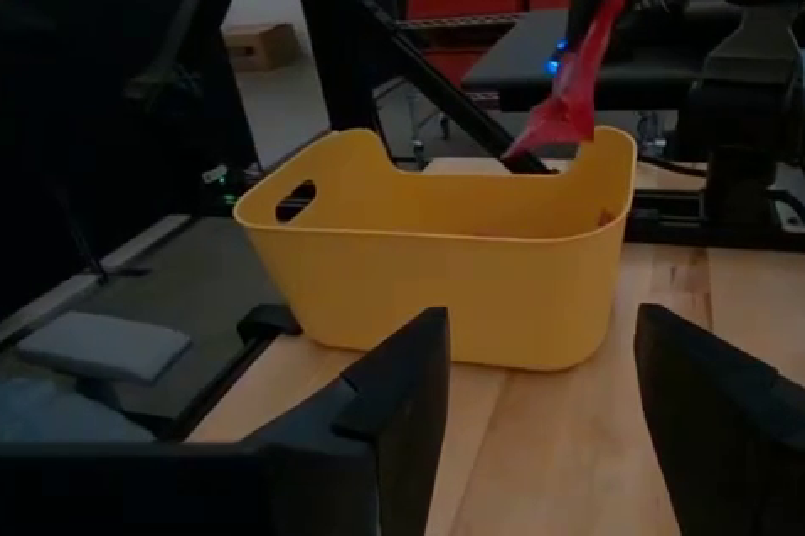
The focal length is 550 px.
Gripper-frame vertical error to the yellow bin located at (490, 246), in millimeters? Go 61 millimeters down.
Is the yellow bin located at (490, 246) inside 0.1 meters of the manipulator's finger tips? no
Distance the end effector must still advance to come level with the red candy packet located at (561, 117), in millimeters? Approximately 193 millimeters.
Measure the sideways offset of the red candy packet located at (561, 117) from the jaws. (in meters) About 0.033 meters right.
